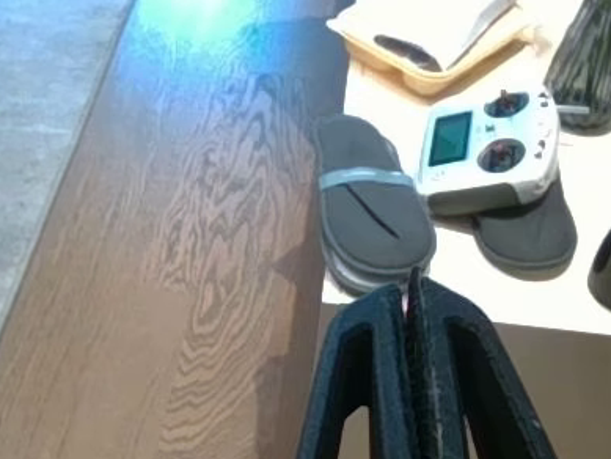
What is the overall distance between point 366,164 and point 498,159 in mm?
146

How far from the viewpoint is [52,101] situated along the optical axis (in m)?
1.910

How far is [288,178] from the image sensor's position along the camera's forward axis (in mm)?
1800

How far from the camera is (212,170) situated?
71.04 inches

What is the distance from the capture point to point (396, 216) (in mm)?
1075

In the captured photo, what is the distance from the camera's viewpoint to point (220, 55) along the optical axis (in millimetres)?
2058

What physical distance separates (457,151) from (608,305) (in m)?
0.240

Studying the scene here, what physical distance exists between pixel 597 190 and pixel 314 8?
1148 millimetres

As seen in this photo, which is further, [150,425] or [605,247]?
[150,425]

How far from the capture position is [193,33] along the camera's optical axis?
6.907 feet

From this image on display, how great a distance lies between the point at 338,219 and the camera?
1.074 metres

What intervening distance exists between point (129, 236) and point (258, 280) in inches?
9.06

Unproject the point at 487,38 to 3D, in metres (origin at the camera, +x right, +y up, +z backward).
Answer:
(0.237, 0.247, -1.350)

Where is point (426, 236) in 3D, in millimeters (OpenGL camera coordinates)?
(125, -8, -1058)

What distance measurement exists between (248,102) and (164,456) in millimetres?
816

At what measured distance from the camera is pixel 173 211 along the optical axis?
5.622 feet

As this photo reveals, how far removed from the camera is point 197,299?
61.85 inches

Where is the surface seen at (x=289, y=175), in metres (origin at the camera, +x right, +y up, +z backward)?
(-0.030, 0.094, -1.812)

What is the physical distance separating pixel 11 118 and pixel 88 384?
636mm
